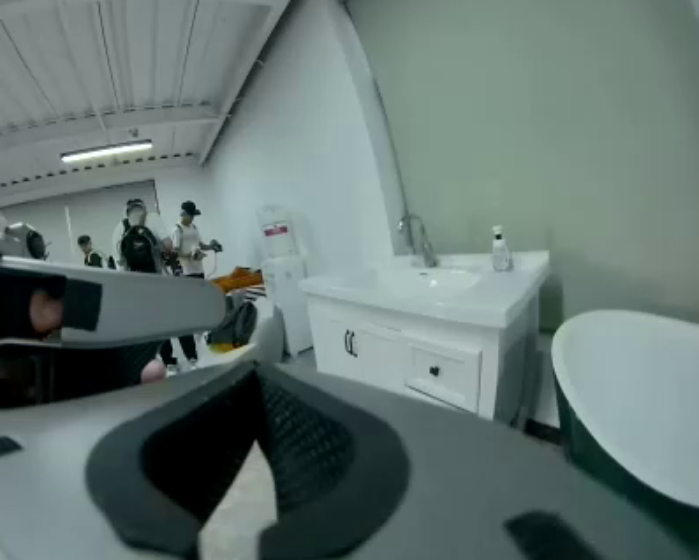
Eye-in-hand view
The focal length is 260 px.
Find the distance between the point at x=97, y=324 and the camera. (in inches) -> I'd say 2.5 in.
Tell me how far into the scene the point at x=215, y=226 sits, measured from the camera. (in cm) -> It's about 395.5 cm away.
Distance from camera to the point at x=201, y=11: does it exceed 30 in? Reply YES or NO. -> YES
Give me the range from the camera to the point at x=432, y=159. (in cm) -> It's 130.6 cm away.
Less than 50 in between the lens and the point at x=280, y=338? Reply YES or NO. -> NO
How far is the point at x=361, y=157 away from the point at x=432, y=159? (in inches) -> About 15.5 in.
